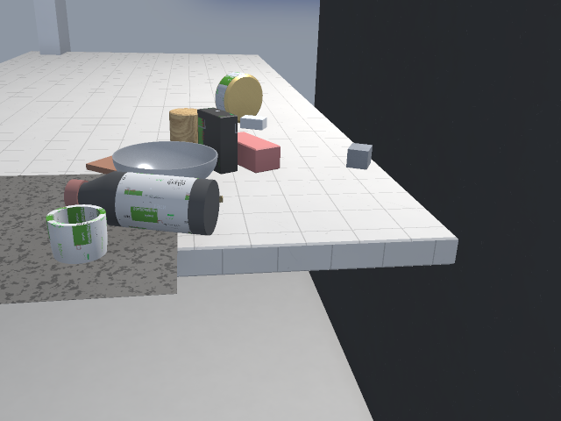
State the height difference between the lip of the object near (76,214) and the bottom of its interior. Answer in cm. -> 2.8
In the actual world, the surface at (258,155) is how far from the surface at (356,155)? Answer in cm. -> 13.4
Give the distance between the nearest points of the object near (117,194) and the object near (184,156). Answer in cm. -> 3.8
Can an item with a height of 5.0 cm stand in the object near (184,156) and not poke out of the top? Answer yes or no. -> No.
